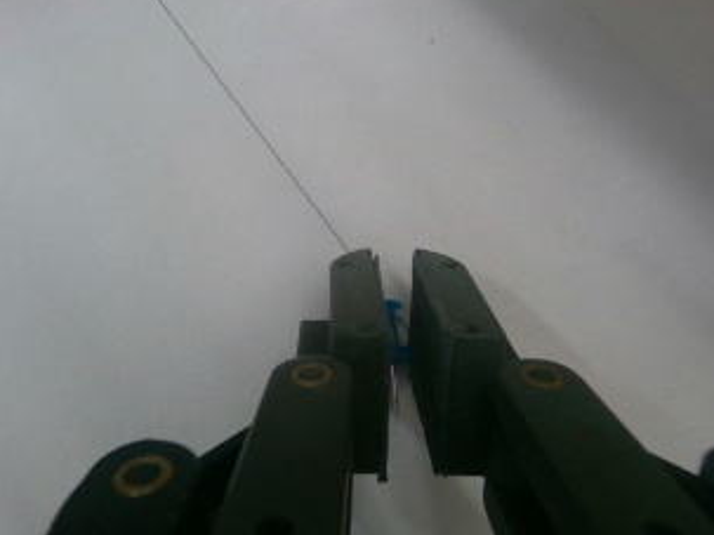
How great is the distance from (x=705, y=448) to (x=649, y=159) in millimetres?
68

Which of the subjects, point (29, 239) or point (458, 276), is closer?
point (458, 276)

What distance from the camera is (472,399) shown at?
0.07 m

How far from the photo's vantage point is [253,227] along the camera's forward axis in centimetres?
12.2

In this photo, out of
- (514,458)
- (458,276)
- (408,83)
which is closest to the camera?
(514,458)

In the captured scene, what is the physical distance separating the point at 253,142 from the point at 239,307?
0.04m

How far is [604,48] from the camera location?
0.14 meters

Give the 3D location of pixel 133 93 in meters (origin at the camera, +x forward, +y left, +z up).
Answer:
(0.135, 0.060, 0.047)

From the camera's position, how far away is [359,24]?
0.471ft

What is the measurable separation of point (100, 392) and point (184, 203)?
0.05 m

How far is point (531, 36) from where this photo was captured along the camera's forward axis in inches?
5.61

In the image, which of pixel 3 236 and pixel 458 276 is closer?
pixel 458 276

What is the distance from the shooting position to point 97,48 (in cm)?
14.0

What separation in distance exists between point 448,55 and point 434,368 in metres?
0.10

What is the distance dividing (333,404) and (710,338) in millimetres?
95

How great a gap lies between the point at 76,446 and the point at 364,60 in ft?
0.38

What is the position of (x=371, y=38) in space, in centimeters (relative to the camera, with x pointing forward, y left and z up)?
(14.2, -0.4, 6.3)

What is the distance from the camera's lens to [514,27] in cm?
14.4

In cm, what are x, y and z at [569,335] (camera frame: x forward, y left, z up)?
(11.3, -4.6, -1.5)

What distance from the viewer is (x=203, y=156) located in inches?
5.06

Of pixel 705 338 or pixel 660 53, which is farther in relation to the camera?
pixel 660 53

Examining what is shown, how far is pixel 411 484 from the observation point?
10.3cm

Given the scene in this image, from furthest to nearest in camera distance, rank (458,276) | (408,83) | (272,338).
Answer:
(408,83) → (272,338) → (458,276)
